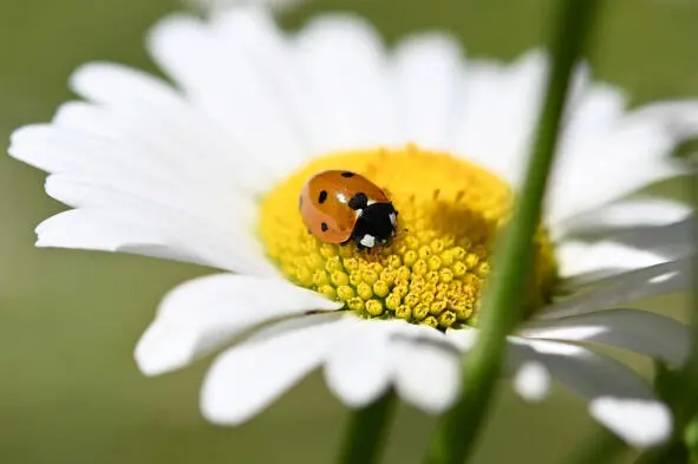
| the yellow disc floret at x=418, y=247 range from camera | 14.6 centimeters |
| the white daisy petal at x=148, y=229 camera depth | 13.8 centimeters |
| point x=208, y=84 distance from the ladybug at x=347, y=209 | 3.7 centimeters |
| nearer to lens (the ladybug at x=347, y=209 / point x=208, y=84) | the ladybug at x=347, y=209 |
| distance from camera to point x=378, y=280 | 14.3 centimeters |
